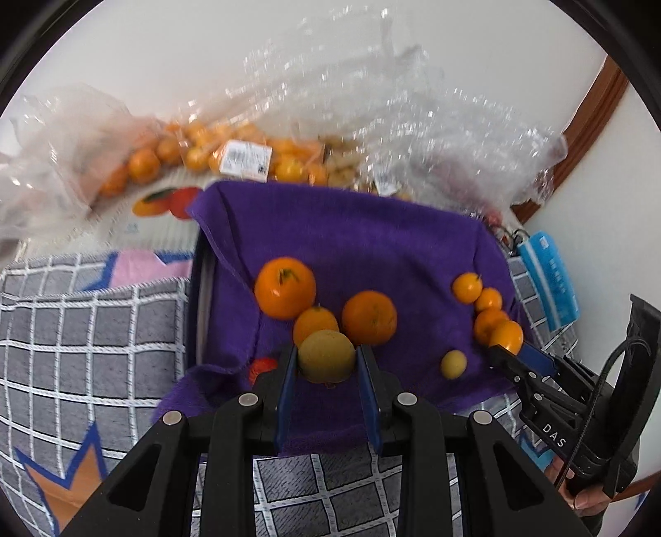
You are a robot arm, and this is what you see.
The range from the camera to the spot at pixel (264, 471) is 13.0 cm.
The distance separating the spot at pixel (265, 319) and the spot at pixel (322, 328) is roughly 4.7 cm.
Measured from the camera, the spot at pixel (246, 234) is 20.8 cm away.
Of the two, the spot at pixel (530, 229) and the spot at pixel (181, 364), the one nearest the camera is the spot at pixel (181, 364).
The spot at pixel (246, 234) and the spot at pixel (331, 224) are 8.0 cm apart.
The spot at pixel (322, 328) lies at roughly 15.7 cm from the camera.
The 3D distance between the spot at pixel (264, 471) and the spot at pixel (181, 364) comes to 9.0 cm.
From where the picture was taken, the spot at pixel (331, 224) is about 23.8 cm away.
